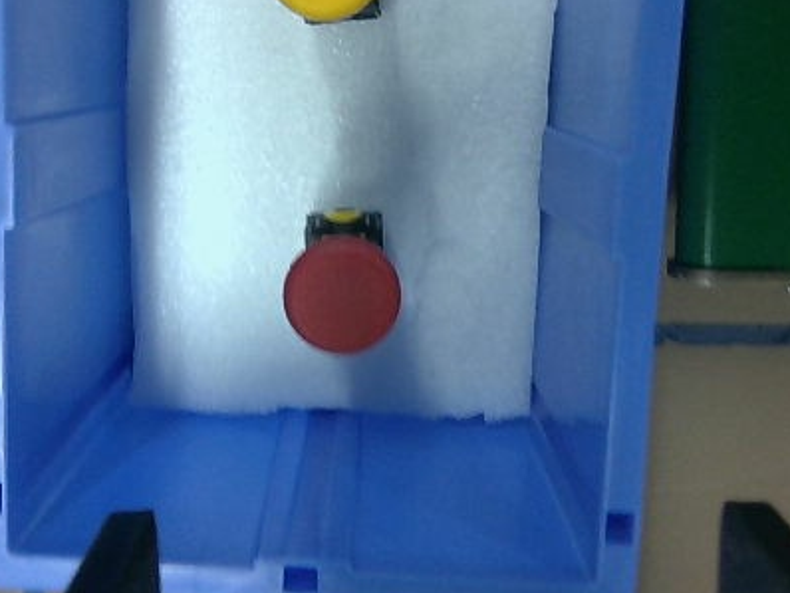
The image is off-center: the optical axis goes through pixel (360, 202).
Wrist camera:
Input: camera frame is x right, y down, z forward. where is the red button, in millimetres?
Output: (-7, 27, 296)
